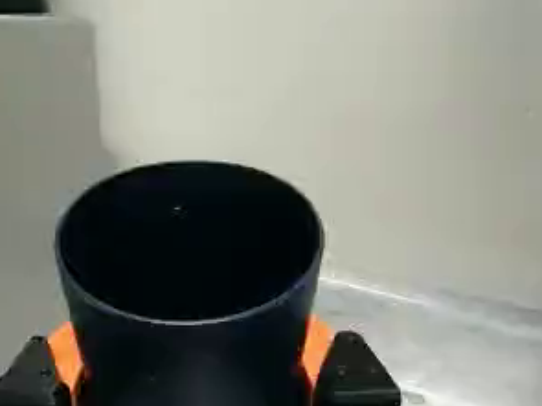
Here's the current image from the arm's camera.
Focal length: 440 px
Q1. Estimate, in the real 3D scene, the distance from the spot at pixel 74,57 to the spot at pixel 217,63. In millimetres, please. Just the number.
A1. 138

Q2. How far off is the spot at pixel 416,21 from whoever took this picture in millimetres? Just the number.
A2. 387

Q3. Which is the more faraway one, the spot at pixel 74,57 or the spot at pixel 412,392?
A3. spot at pixel 412,392

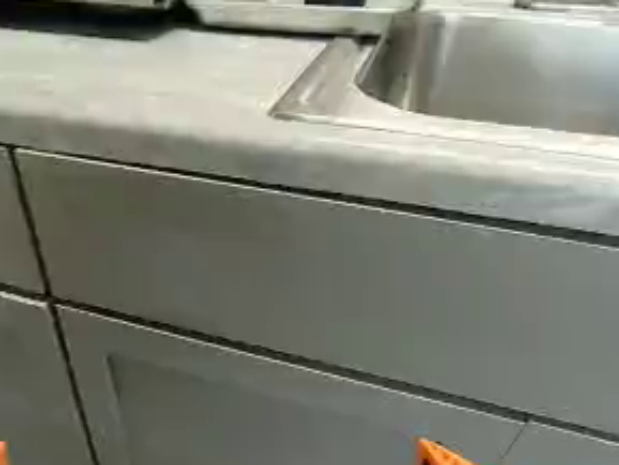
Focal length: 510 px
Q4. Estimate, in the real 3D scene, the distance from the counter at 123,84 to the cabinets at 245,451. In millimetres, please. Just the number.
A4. 394

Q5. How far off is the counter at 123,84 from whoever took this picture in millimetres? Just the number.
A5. 436

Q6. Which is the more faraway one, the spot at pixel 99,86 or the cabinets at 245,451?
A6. cabinets at 245,451

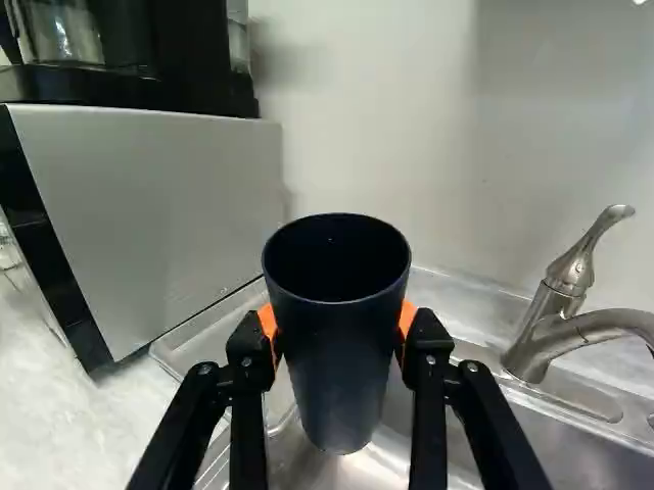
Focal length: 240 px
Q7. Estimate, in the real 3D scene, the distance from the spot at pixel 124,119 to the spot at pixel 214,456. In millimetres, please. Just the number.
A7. 368

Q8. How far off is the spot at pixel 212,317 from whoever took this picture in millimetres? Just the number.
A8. 422

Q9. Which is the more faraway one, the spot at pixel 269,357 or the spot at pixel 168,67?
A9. spot at pixel 168,67

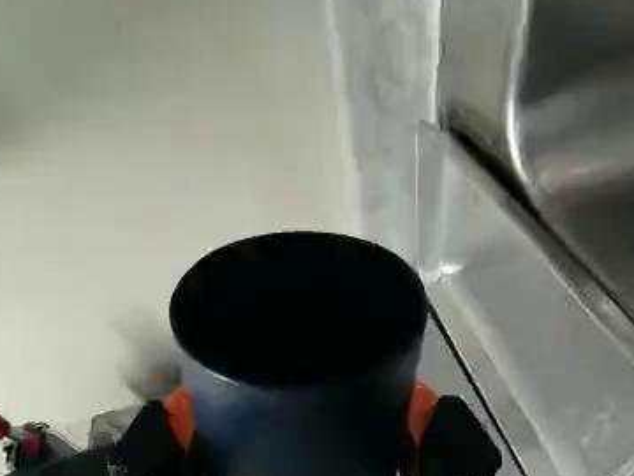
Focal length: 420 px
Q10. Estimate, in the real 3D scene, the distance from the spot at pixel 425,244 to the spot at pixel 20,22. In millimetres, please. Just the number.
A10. 452

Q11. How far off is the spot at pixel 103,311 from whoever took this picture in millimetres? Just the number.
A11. 557

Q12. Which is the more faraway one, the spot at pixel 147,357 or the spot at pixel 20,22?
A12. spot at pixel 147,357

